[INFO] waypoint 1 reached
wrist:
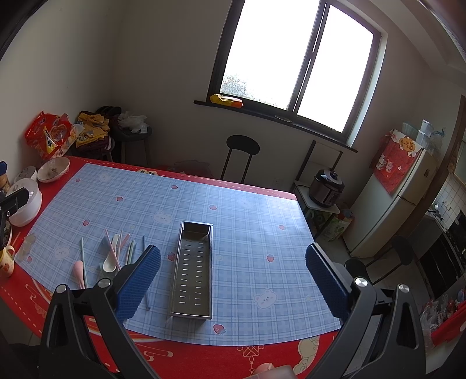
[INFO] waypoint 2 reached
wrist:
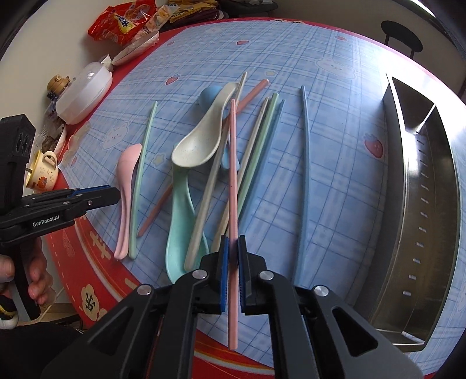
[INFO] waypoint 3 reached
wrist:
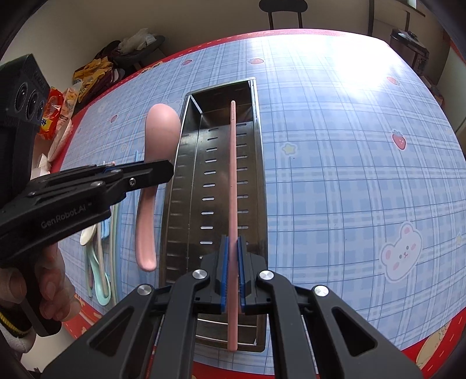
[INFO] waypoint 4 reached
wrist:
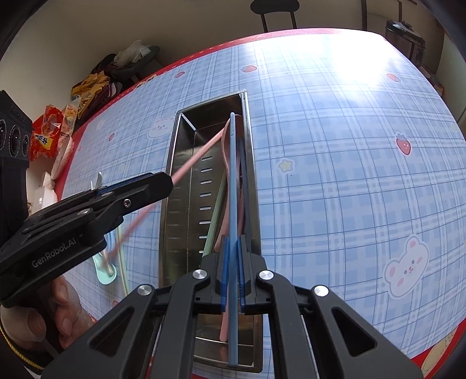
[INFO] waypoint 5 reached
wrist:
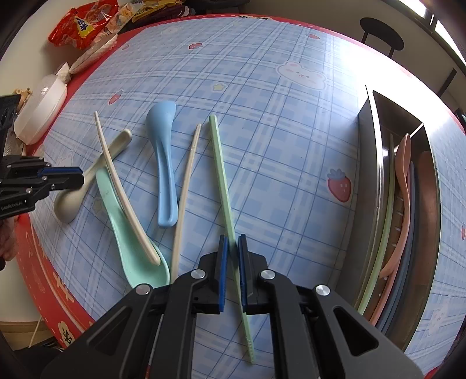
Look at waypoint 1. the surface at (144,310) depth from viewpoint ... 0.32 m
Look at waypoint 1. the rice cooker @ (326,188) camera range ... 1.31 m
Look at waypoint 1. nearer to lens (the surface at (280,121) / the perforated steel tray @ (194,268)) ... the perforated steel tray @ (194,268)
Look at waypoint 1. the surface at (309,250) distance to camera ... 0.10 m
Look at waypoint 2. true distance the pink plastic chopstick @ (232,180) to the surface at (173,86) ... 0.23 m
